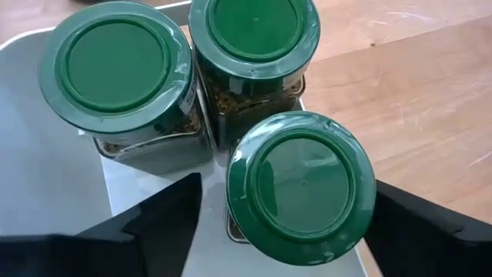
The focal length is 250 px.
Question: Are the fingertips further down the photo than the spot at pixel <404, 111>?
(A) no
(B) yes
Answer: B

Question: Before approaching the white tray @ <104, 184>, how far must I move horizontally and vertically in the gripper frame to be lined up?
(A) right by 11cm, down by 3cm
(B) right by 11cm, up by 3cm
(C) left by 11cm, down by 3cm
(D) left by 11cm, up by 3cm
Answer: C

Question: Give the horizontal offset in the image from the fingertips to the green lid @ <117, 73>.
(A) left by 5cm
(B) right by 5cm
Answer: A

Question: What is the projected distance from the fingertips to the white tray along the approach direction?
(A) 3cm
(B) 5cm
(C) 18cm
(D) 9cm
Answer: B

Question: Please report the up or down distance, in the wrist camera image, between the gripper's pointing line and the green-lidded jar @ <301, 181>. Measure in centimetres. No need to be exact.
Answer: up by 2cm

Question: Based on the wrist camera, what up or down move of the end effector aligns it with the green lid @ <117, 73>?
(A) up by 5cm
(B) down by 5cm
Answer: A

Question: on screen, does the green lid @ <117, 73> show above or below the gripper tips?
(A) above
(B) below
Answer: A

